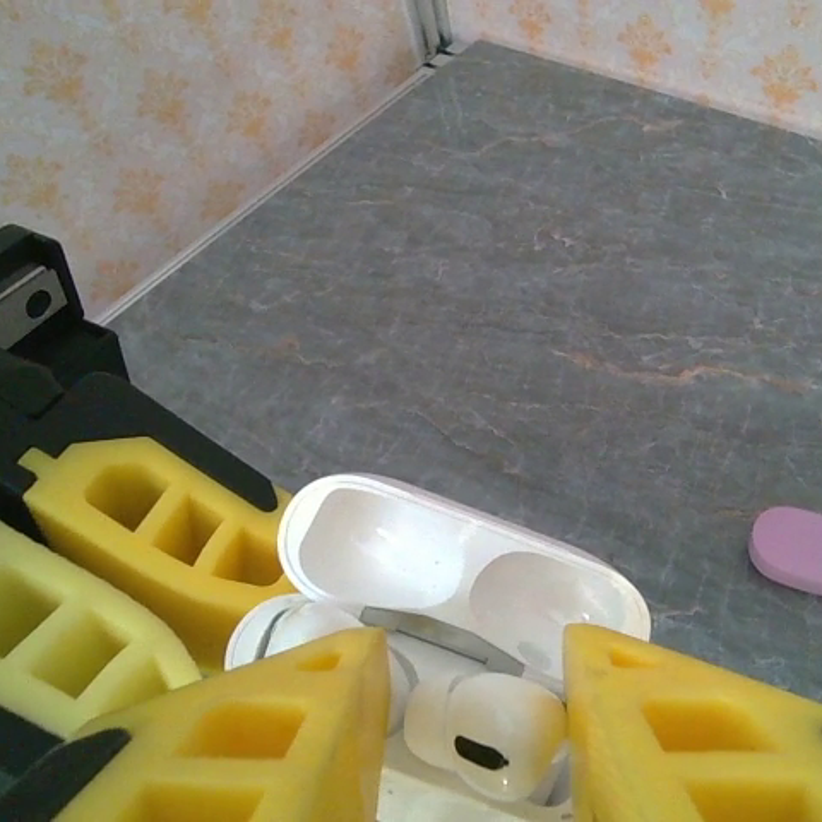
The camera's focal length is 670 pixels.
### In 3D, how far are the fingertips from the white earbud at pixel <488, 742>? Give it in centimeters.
roughly 1.2 cm

